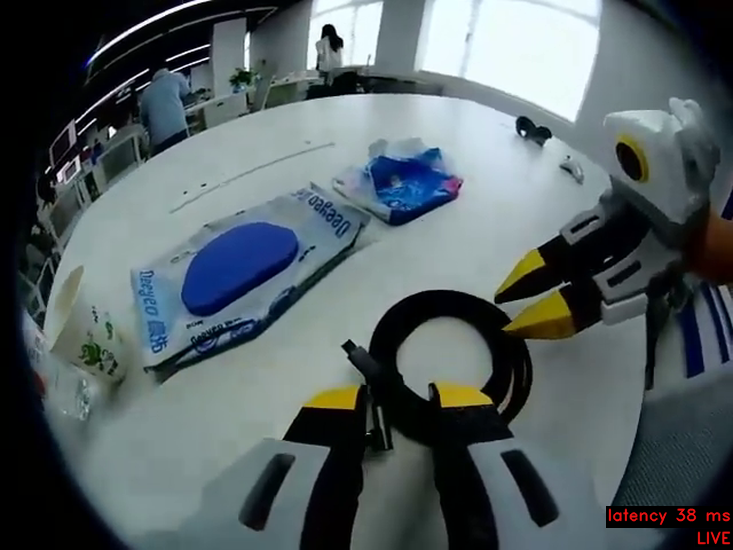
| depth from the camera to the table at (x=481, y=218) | 10.2 inches |
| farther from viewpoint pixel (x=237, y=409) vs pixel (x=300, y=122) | Pixel (x=300, y=122) |
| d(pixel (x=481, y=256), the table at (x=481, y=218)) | 2.7 inches |
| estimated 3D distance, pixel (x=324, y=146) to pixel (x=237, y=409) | 15.7 inches |
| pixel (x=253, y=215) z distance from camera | 8.1 inches |
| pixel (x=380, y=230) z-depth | 8.8 inches |
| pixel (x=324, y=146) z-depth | 14.1 inches |
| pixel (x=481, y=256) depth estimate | 8.5 inches |
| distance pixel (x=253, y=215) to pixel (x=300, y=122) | 17.2 inches |
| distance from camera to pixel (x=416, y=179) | 10.6 inches |
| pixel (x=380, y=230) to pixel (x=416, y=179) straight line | 3.8 inches |
